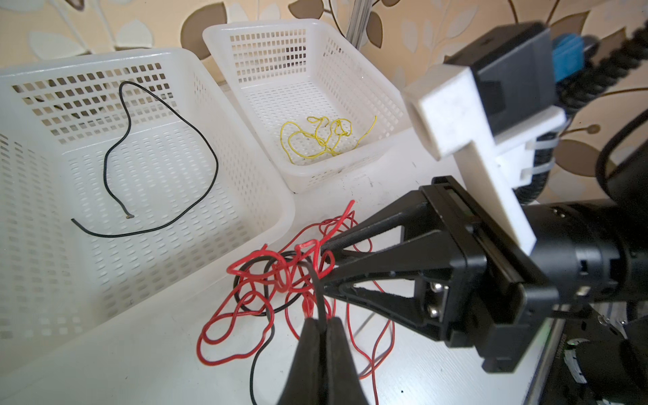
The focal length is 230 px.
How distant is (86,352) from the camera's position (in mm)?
158

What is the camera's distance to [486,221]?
123 millimetres

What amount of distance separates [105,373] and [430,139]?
0.354 meters

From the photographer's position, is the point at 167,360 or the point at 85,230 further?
the point at 85,230

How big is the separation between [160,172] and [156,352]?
0.232 m

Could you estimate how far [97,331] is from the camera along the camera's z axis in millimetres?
164

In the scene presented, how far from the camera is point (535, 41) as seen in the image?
77mm

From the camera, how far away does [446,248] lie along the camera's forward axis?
0.114m

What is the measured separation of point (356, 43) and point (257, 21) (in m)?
0.364

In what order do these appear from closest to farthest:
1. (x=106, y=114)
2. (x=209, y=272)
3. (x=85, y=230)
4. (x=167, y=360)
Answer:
(x=209, y=272)
(x=167, y=360)
(x=85, y=230)
(x=106, y=114)

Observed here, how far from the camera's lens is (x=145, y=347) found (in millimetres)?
246

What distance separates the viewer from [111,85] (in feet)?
1.074

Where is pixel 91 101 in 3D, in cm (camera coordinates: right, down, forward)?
(-33.3, -13.5, 32.4)

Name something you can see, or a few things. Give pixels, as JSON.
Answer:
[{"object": "loose black cable", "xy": [216, 166]}, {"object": "knot", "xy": [286, 272]}, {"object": "yellow cable", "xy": [329, 147]}]

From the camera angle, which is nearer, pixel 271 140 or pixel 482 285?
pixel 482 285

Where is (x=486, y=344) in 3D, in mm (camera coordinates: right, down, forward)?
(77, 63, 107)

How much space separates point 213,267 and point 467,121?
210mm

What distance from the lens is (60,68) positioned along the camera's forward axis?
29.0 cm
